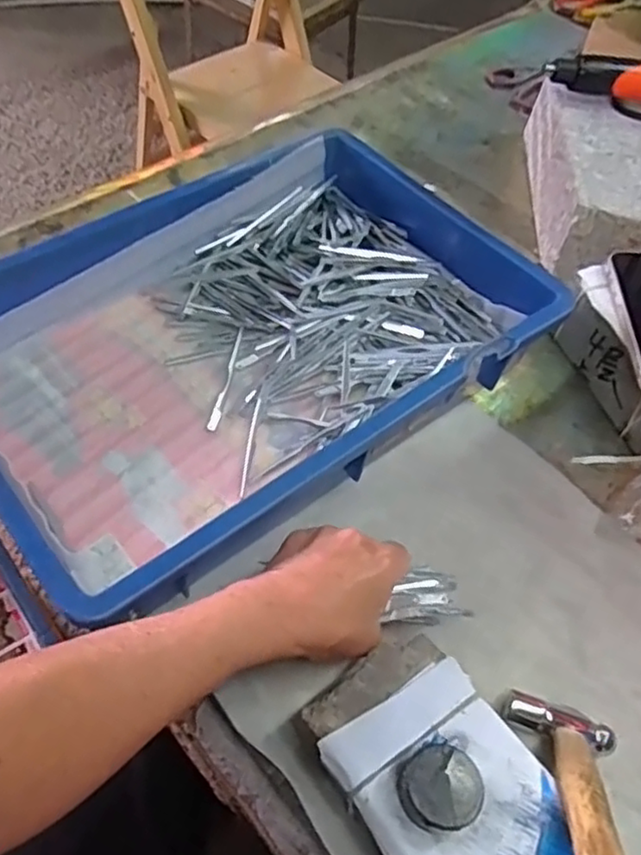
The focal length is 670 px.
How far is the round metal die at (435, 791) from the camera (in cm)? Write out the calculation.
Edge pixels: (440, 740), (440, 831)
Physical span ≈ 4.6 cm
Span in the image = 831 − 740 = 91 px
Distance = focal length × physical span ÷ span in the image = 670 × 4.6 ÷ 91 = 33.9 cm
